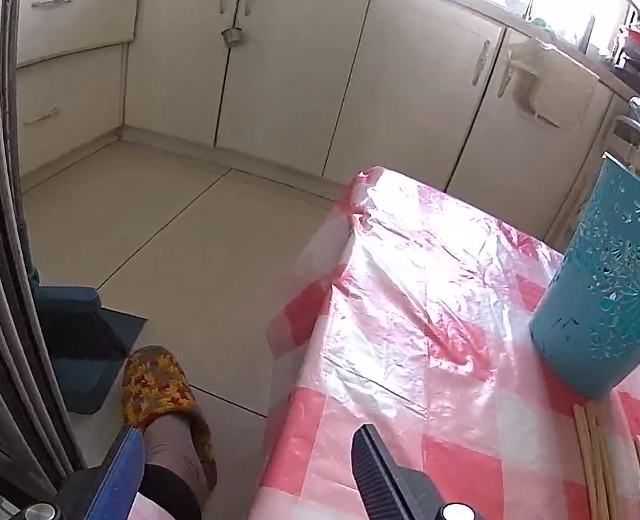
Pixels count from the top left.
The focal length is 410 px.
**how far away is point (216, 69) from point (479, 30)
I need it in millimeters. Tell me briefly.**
A string stretched from point (479, 30) to point (216, 69) would measure 790 mm.

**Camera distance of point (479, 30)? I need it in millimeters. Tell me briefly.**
The depth of point (479, 30) is 956 mm.

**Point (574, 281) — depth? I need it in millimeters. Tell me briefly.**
Point (574, 281) has a depth from the camera of 268 mm.

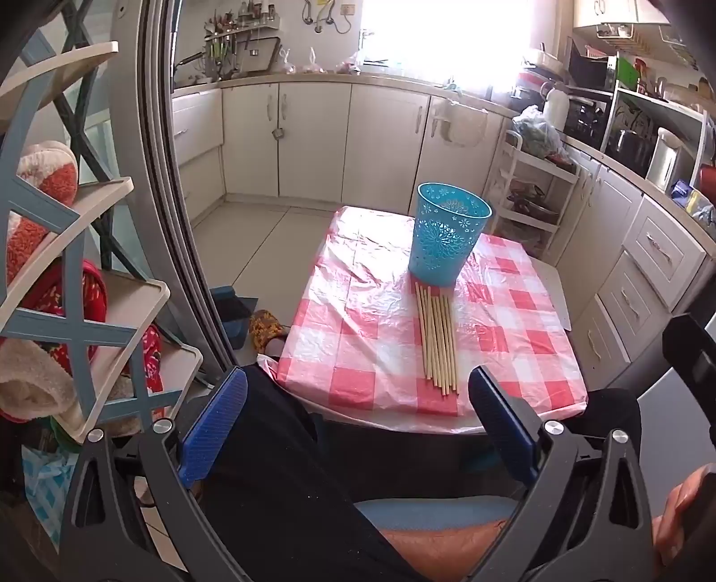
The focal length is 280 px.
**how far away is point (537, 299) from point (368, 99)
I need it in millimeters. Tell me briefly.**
A string stretched from point (368, 99) to point (537, 299) would measure 1134 mm.

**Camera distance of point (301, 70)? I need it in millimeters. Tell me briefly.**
The depth of point (301, 70) is 1135 mm.

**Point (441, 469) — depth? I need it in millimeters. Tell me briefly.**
Point (441, 469) has a depth from the camera of 631 mm.

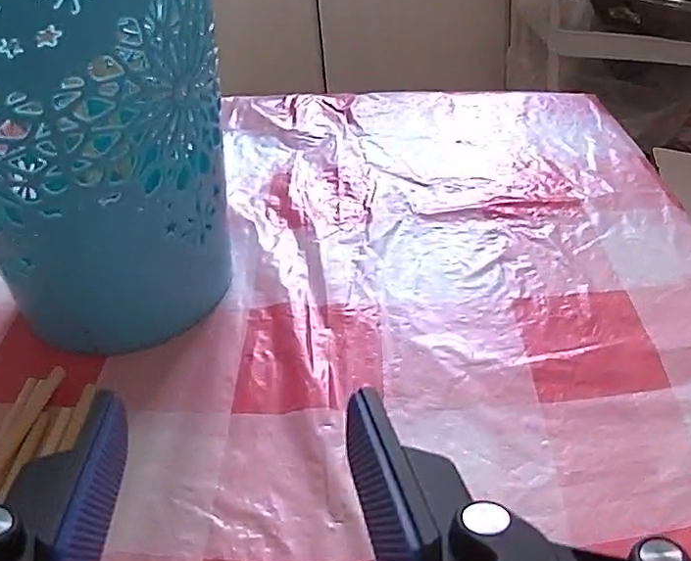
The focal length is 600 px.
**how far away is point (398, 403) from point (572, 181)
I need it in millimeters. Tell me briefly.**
A string stretched from point (572, 181) to point (398, 403) would measure 181 mm.

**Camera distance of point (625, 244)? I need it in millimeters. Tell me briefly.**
The depth of point (625, 244) is 269 mm.

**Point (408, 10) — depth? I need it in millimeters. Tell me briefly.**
Point (408, 10) has a depth from the camera of 1052 mm.

